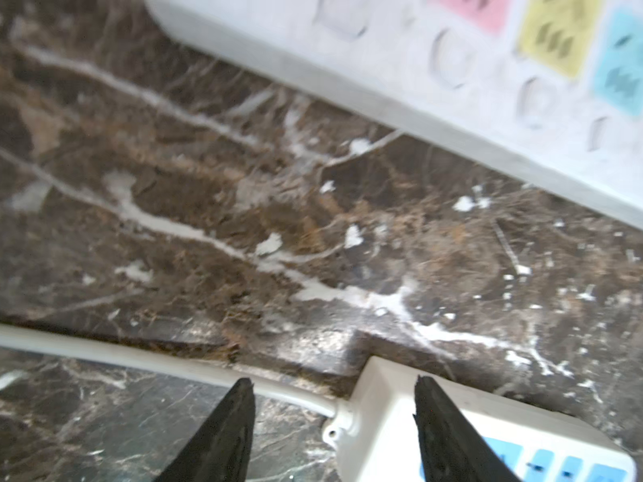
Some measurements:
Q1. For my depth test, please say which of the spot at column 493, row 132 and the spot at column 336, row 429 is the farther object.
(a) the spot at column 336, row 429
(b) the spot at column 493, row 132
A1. a

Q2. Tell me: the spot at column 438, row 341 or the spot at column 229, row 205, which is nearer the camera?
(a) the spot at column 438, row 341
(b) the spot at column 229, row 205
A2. b

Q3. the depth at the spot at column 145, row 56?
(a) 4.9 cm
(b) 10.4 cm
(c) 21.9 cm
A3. b

